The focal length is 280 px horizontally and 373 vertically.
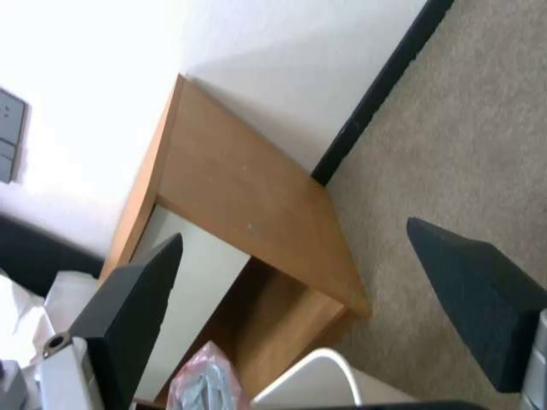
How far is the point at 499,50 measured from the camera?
50.7 cm

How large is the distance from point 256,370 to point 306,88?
0.531 meters

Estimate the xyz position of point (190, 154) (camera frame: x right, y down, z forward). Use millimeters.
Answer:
(-131, -60, 442)

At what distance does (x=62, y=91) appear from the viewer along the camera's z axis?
58.5 cm

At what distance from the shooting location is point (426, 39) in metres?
0.647

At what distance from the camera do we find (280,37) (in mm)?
603

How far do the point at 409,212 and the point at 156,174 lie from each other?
47.2cm

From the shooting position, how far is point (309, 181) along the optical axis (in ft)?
2.437

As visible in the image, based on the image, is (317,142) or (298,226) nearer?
(298,226)

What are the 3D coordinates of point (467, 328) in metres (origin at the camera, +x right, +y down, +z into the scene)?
(0.063, 0.030, 0.089)

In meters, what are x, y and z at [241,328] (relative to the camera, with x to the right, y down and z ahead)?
(-0.089, 0.263, 0.790)

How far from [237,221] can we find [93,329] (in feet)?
1.154

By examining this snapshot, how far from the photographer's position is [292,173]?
0.688 meters

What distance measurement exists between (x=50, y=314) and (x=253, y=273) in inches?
19.30

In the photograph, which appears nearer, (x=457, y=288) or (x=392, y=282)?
(x=457, y=288)

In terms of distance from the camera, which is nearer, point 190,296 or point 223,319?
point 190,296

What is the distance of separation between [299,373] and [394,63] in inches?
23.84

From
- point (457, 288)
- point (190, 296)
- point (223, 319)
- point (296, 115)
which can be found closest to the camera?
point (457, 288)

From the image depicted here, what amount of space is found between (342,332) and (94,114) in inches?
25.48

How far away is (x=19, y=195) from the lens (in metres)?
0.675

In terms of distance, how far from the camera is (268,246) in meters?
0.441

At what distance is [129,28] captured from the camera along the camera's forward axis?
1.800ft

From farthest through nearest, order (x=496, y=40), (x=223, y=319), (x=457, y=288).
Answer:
(x=223, y=319) > (x=496, y=40) > (x=457, y=288)
